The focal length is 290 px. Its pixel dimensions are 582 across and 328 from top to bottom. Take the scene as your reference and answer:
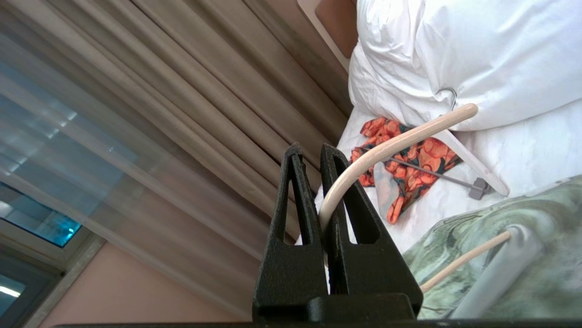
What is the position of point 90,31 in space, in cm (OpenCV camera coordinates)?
(-89.7, -59.0, 127.4)

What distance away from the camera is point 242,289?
5.138 feet

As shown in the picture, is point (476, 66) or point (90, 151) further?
point (90, 151)

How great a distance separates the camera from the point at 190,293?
1.429 meters

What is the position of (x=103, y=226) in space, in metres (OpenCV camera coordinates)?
(-0.839, 0.276, 1.275)

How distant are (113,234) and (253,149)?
0.778 meters

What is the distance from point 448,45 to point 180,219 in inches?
52.21

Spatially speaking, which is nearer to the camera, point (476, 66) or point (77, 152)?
point (476, 66)

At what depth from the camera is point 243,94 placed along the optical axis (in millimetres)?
1678

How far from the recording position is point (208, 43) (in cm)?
157.9

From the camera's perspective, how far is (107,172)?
1309 millimetres

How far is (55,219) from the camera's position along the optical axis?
48.49 inches

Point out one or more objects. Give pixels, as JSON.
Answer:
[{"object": "shirt", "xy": [477, 246]}, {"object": "thick white hanger", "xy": [479, 165]}]

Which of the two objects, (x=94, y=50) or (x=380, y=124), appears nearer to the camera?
(x=380, y=124)

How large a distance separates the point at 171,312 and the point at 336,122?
56.94 inches

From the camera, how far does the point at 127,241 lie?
1.314 m

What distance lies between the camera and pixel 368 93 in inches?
42.87

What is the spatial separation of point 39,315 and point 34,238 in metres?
0.300
